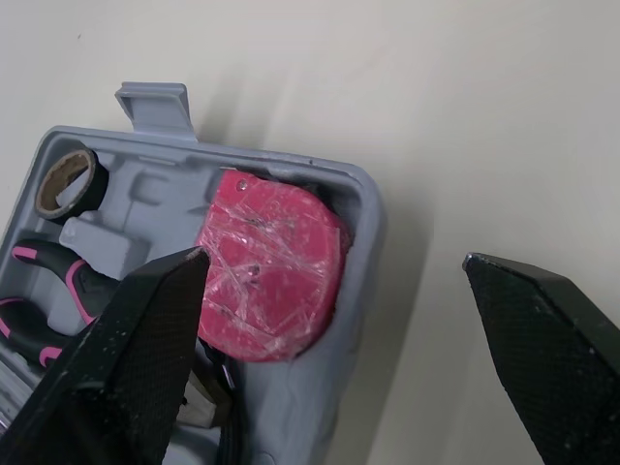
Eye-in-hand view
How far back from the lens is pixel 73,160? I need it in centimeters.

Depth: 19.5 centimeters.

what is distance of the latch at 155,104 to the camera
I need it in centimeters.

I'd say 15.4 centimeters.

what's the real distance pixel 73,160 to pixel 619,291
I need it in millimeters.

Estimated: 230 millimeters.

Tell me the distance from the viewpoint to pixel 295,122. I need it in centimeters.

Estimated at 14.7 centimeters.

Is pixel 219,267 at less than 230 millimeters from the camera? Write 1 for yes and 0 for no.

1

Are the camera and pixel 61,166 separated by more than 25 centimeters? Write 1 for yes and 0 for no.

0

